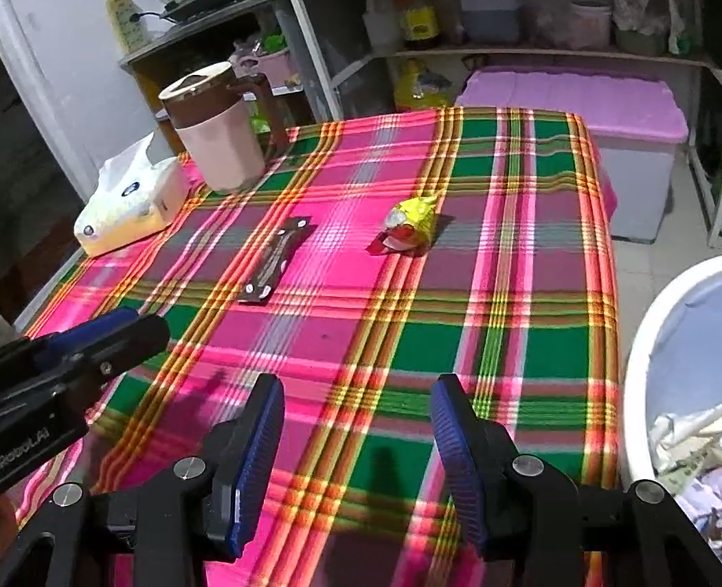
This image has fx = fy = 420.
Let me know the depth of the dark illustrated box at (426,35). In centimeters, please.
Can't see any dark illustrated box
Can you tell how far the bin at (666,315) is from the camera in centimeters?
19.8
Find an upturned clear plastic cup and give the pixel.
Upturned clear plastic cup not found
